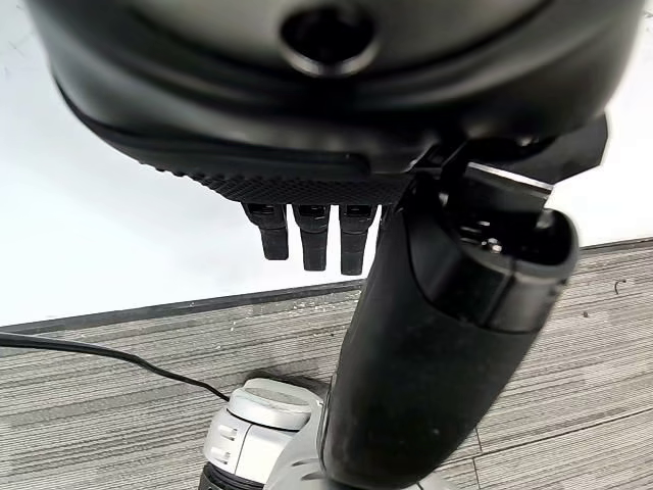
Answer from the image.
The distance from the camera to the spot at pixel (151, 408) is 55.0 cm.
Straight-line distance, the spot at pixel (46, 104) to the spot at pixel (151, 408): 53.4 cm.
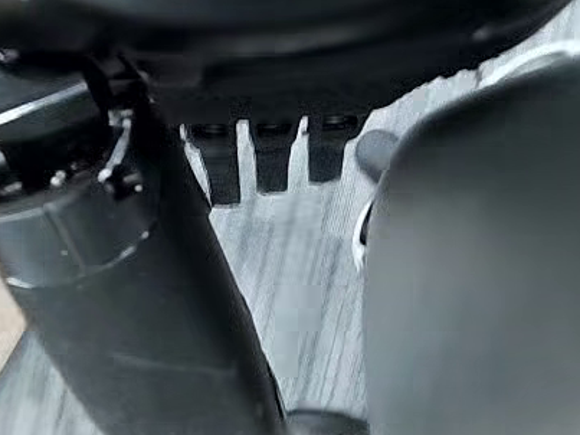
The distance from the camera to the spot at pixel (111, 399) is 6.7 cm.
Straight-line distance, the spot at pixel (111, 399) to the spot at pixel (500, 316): 6.1 cm.
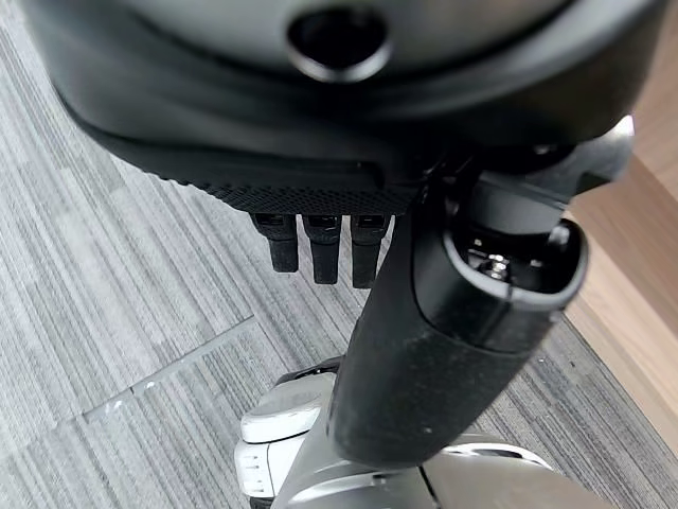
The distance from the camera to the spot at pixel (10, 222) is 36.8 cm.
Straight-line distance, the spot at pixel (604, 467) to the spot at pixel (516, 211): 44.2 cm.
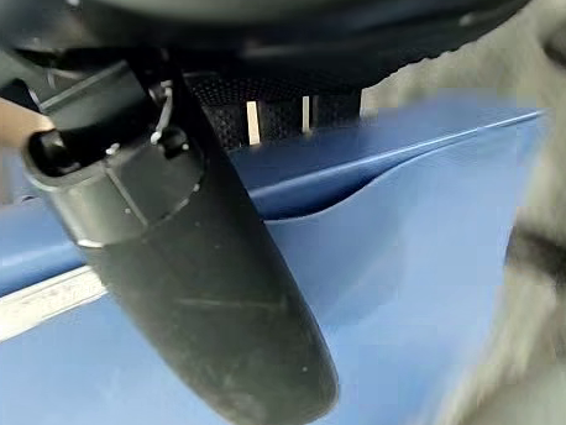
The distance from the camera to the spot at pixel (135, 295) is 5.9 cm.
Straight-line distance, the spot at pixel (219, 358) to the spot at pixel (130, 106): 4.8 cm.
